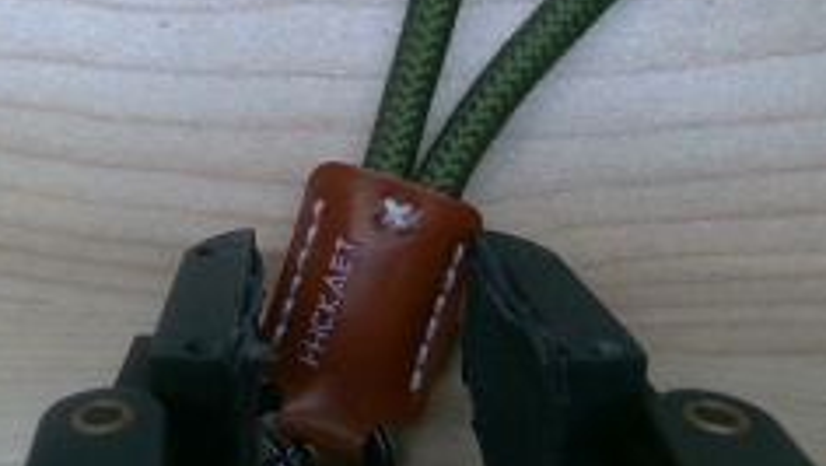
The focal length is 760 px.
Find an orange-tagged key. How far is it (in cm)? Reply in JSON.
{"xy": [362, 310], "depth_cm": 8.8}
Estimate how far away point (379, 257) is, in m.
0.087
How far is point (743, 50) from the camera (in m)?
0.108
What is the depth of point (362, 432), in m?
0.088
